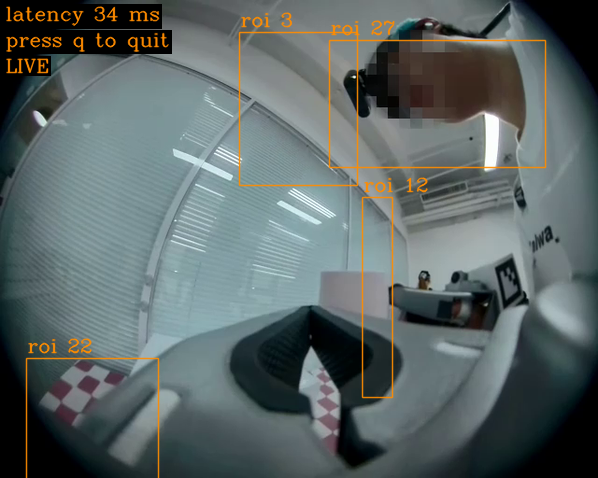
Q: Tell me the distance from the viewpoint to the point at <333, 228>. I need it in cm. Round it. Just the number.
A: 111
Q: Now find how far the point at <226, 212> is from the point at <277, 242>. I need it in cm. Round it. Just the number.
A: 31
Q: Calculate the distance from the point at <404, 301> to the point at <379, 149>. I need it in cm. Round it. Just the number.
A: 297
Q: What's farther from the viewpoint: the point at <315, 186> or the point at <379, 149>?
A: point at <379, 149>
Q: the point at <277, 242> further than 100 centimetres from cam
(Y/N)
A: N
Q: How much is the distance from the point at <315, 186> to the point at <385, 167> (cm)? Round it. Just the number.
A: 234
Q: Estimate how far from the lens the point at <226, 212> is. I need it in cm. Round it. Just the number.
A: 61
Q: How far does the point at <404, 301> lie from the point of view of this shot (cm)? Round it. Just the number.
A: 13
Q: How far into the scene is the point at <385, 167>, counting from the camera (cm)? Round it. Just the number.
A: 243
